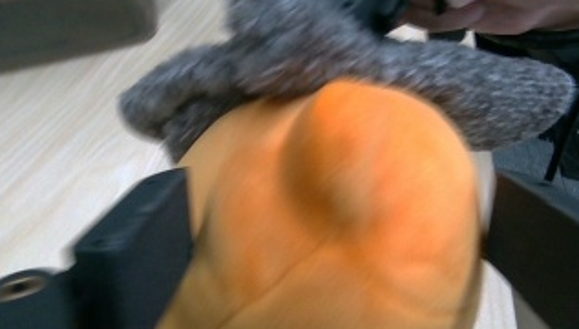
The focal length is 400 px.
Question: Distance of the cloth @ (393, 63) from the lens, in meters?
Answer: 0.114m

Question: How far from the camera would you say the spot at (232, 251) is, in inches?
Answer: 3.6in

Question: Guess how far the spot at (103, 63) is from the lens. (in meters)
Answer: 0.324m

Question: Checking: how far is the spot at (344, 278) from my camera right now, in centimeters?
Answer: 8.6cm

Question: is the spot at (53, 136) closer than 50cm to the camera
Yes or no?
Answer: yes

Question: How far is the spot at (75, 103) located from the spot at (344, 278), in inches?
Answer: 10.6in

